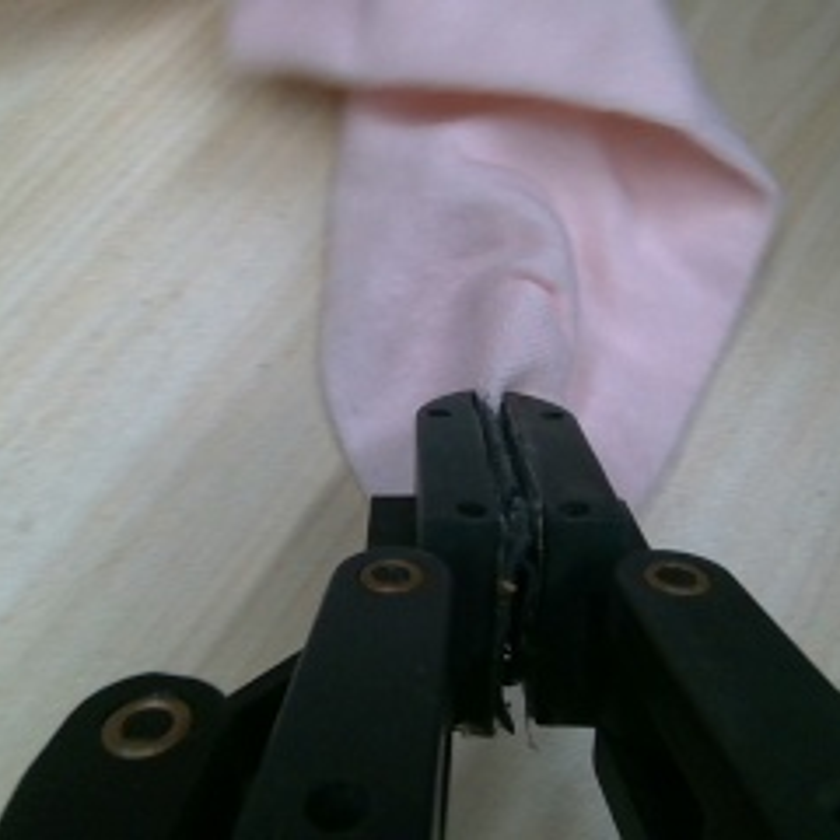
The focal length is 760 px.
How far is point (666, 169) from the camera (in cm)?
11.9
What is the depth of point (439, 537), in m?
0.08
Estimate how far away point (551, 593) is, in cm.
7.6
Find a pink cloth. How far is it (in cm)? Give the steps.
Pixel: (554, 204)
Opposite edges: (330, 252), (761, 252)
Size in the image = 761 - 330 = 431 px
True size: about 6.9 cm
Distance from the camera = focal length * true size / size in the image = 760 * 6.9 / 431 = 12.2 cm
